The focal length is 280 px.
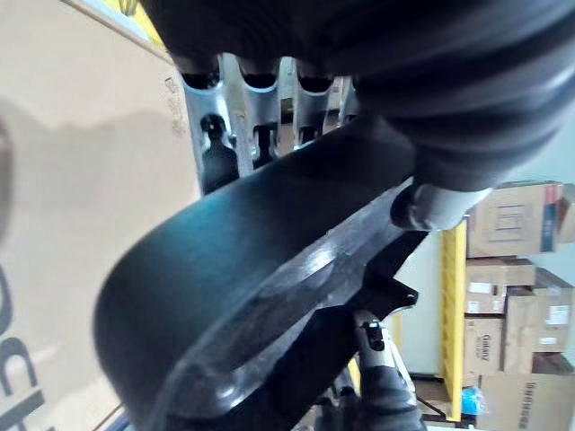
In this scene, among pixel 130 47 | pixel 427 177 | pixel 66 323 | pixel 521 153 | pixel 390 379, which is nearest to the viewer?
pixel 521 153

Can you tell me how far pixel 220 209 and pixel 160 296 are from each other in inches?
1.26

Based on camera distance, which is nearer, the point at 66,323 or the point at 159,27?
the point at 159,27

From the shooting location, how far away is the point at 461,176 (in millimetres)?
79

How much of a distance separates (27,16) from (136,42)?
0.121m

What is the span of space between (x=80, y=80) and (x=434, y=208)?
0.321 meters

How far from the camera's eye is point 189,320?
0.215 feet

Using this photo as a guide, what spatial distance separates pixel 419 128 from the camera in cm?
6.3

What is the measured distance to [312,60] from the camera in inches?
2.65

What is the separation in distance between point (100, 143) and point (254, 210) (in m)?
0.270

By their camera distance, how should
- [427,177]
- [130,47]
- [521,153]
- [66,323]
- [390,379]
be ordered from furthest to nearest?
1. [130,47]
2. [66,323]
3. [390,379]
4. [427,177]
5. [521,153]

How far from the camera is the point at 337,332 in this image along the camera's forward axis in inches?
9.30

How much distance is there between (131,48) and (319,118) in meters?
0.289

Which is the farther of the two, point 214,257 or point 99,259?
point 99,259

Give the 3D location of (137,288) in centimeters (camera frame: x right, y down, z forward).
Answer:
(-3.8, 1.4, 6.8)

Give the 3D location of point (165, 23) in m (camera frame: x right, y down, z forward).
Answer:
(-0.032, -0.052, 0.070)

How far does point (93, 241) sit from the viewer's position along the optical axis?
26.7 cm

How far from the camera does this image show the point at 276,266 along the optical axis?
0.077 meters

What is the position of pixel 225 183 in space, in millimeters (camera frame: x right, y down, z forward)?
(-29, -20, 119)

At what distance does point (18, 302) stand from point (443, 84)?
29.2 cm

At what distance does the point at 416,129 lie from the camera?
0.064 metres

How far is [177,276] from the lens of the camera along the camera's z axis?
70mm

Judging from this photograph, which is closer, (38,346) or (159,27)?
(159,27)
